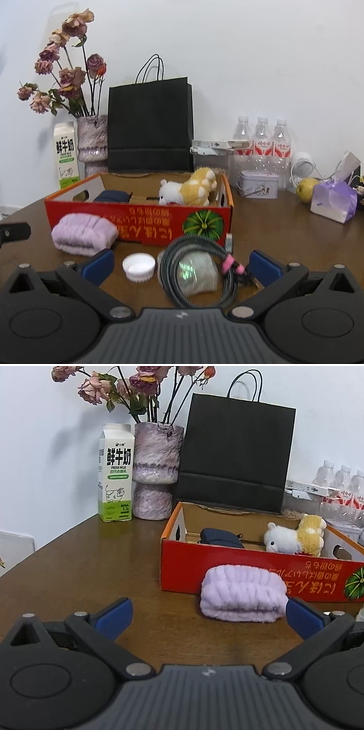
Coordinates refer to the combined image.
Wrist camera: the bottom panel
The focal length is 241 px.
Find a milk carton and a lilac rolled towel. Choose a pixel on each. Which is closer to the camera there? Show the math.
Milk carton: at (116, 473), depth: about 50.6 cm
Lilac rolled towel: at (243, 594), depth: about 24.1 cm
Depths: 24.1 < 50.6
Answer: lilac rolled towel
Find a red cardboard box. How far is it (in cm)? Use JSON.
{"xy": [275, 570], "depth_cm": 28.8}
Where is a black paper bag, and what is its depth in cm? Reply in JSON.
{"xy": [236, 454], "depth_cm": 53.6}
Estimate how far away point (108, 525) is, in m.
0.52
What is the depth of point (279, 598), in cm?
24.9
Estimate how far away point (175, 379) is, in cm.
43.5
